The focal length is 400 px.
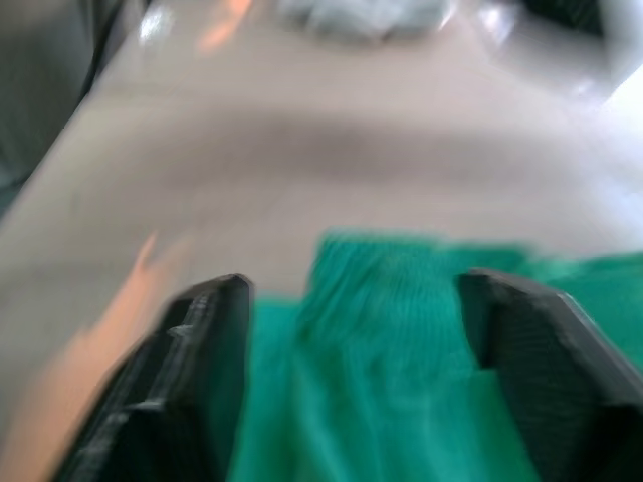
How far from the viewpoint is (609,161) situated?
0.948 ft

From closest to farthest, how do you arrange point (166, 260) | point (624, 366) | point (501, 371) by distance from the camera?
point (624, 366)
point (501, 371)
point (166, 260)

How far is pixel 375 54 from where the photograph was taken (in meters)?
0.369

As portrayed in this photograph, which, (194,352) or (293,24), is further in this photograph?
(293,24)

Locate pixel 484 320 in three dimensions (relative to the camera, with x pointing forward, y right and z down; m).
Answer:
(0.087, 0.036, 0.018)

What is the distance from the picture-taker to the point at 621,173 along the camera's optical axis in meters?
0.281

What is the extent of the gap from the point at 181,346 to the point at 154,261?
0.153m

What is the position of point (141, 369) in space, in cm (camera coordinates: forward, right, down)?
(6.2, -2.8, 2.0)

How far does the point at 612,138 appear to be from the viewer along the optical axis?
0.310 metres

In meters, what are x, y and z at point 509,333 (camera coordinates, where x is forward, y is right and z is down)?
(0.079, 0.038, 0.019)

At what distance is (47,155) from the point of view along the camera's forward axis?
0.837 feet

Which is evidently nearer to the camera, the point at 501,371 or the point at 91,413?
the point at 91,413

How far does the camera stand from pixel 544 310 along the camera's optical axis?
0.069m

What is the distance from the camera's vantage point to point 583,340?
64 mm

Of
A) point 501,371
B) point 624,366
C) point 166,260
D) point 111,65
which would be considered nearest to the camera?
point 624,366

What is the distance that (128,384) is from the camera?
0.199 ft

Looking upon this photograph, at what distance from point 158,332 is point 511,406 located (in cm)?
7.0

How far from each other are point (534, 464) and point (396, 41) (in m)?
0.400

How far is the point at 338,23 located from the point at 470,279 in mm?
382

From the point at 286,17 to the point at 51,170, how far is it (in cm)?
28.3

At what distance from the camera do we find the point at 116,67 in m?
0.331

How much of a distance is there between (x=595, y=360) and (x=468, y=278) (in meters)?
0.037
